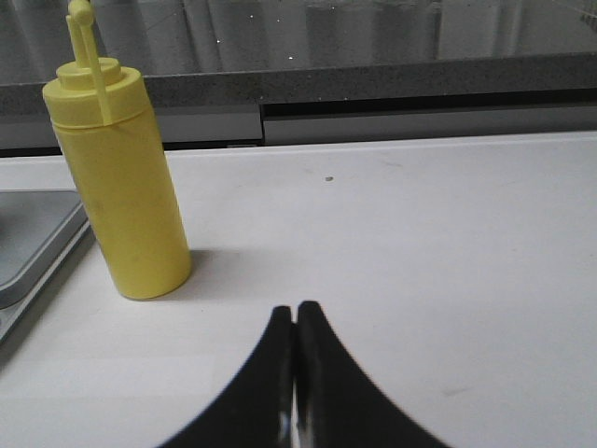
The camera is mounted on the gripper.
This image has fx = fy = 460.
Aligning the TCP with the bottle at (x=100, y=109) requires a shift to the left.
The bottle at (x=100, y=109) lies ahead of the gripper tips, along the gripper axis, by 178 mm.
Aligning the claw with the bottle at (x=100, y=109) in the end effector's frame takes 120 mm to the left and 32 mm up.
